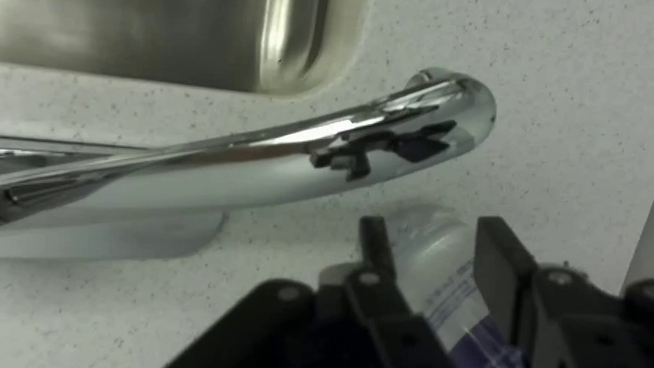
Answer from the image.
How far is the spot at pixel (466,258) from me, looking through this camera? Answer in a sentence.
The spot at pixel (466,258) sits about 307 mm away.
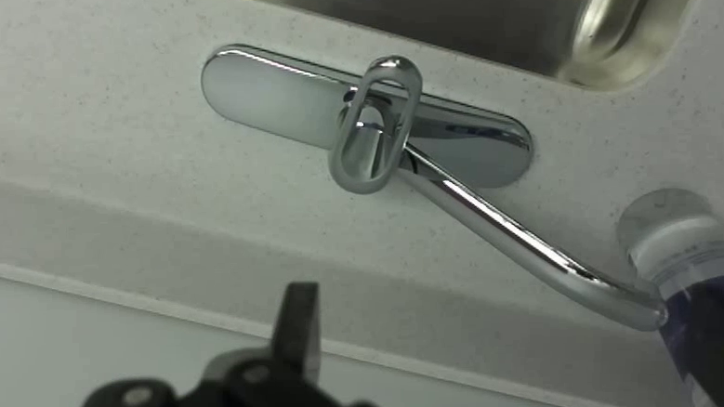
How far is the spot at pixel (111,111) from me, looking through this camera? Answer in a sentence.
The spot at pixel (111,111) sits about 522 mm away.
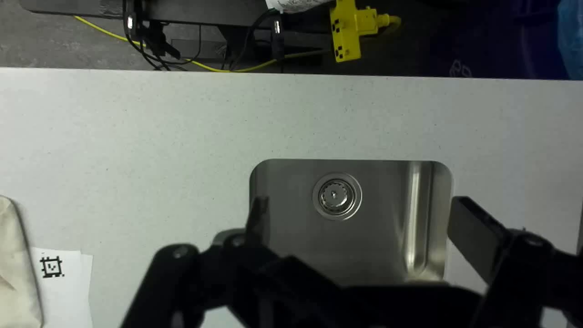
How far is the spot at pixel (425,36) from me, looking through this camera? Answer in a sentence.
The spot at pixel (425,36) sits about 1587 mm away.
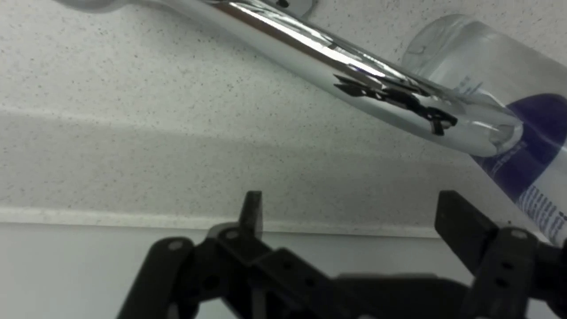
How far is the spot at pixel (133,92) from me, looking through this camera? Answer in a sentence.
The spot at pixel (133,92) sits about 263 mm away.
